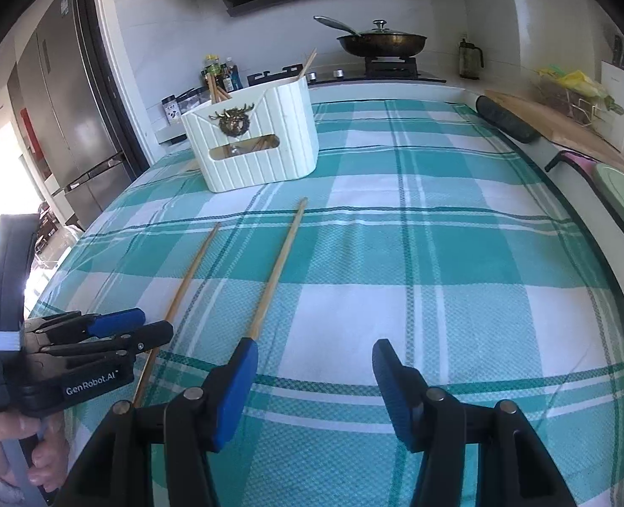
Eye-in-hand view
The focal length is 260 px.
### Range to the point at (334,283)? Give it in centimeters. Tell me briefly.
Approximately 19.3cm.

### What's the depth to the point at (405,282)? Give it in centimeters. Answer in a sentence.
The point at (405,282) sits about 18.1cm away.

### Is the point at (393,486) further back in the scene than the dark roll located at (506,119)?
No

